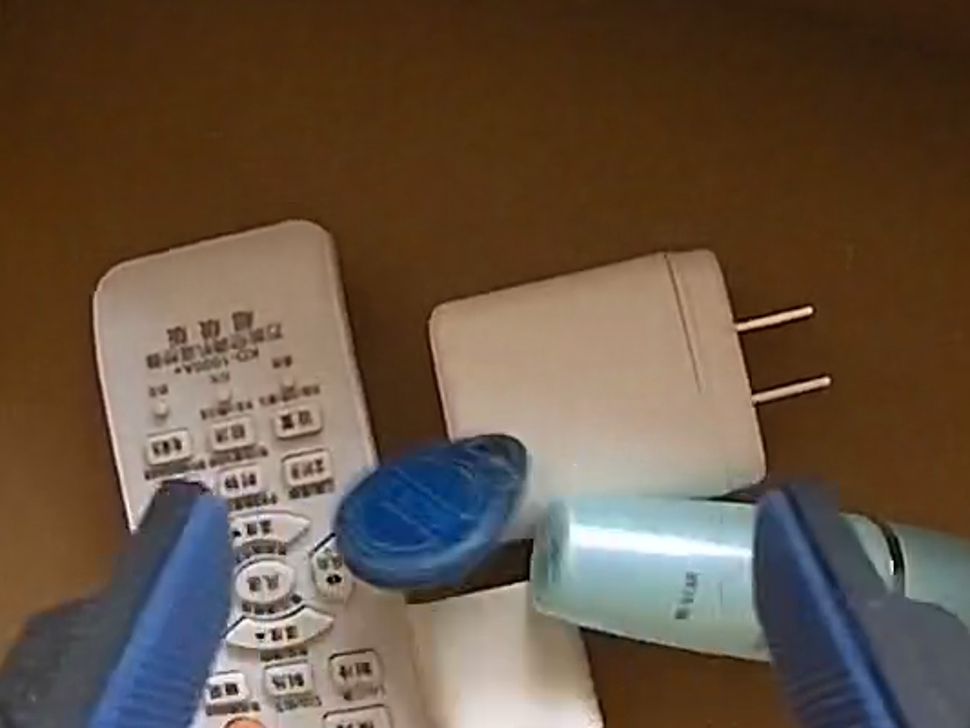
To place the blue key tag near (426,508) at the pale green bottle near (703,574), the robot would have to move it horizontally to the right in the image.
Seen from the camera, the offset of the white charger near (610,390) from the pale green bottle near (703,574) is 13 millimeters to the left, 26 millimeters up and 18 millimeters forward.
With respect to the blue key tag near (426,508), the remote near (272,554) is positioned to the left in the frame.
